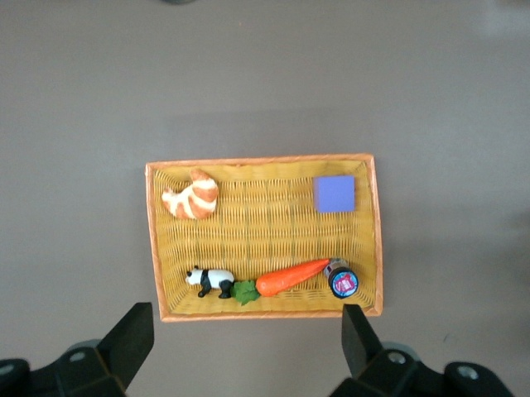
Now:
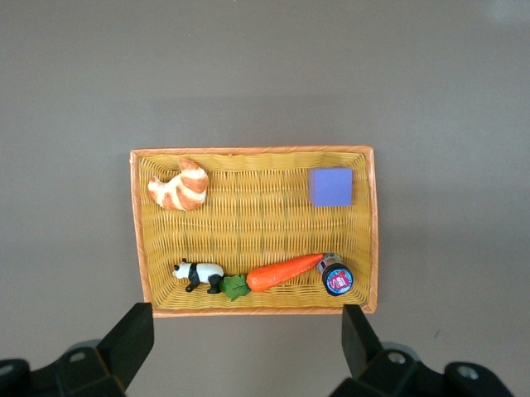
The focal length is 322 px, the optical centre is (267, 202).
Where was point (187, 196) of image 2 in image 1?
[198, 205]
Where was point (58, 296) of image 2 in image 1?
[78, 303]
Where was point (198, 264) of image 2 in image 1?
[209, 270]
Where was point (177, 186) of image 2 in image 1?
[189, 196]
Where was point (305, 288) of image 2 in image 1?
[312, 292]
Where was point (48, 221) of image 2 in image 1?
[69, 231]
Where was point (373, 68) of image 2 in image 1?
[372, 80]
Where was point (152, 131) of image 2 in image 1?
[165, 145]
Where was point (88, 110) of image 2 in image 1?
[106, 127]
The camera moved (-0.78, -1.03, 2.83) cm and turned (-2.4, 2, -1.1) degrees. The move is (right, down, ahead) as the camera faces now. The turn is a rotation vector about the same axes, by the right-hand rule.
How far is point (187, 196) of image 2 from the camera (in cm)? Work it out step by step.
In image 1: (198, 205)
Lens distortion: small
With the camera's turn undone = (198, 205) rotated by (2.4, -2, 1.1) degrees = (186, 190)
Parallax in y = 190 - 196 = -6 px, too small to triangulate
Depth by eye ≈ 53.2 cm
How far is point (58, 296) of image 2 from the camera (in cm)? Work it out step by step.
In image 1: (78, 303)
Lens distortion: small
With the camera's turn undone = (78, 303) rotated by (2.4, -2, 1.1) degrees = (63, 287)
Parallax in y = 287 - 296 = -9 px, too small to triangulate
Depth by eye ≈ 60.3 cm
